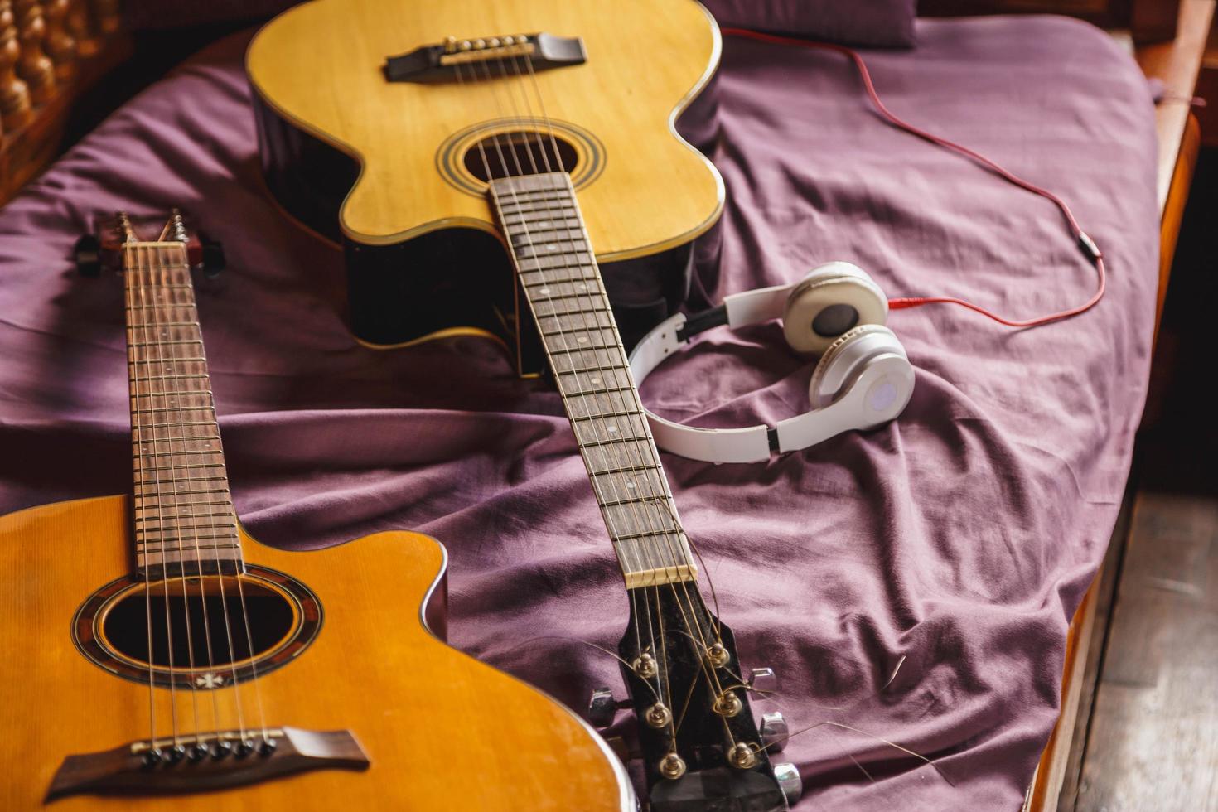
### how long is the guitar bridge at (205,762)
(a) 0.9 in
(b) 7.4 in
(c) 3.6 in
(d) 1.8 in
b

